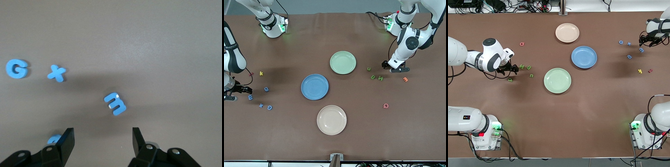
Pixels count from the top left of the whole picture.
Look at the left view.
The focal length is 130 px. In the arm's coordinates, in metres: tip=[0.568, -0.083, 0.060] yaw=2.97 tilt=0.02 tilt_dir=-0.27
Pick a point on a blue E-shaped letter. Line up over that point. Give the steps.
Blue E-shaped letter: at (115, 103)
Going straight down, the gripper lands at: (106, 114)
Error right in the image ≈ 0.016 m
Error up in the image ≈ 0.020 m
Image right, in the arm's axes = (cos(yaw), sin(yaw)) = (cos(2.97), sin(2.97)) = (-0.985, 0.171)
Image up, in the arm's axes = (-sin(yaw), cos(yaw)) = (-0.171, -0.985)
Move = error right × image right + error up × image up = 0.016 × (-0.985, 0.171) + 0.020 × (-0.171, -0.985) = (-0.019, -0.017) m
New position = tip + move = (0.568, -0.083) + (-0.019, -0.017) = (0.549, -0.100) m
Length of the move = √((-0.019)² + (-0.017)²) = 0.025 m
Lined up to begin with (within 0.02 m)? 0.025 ≥ 0.02, so no
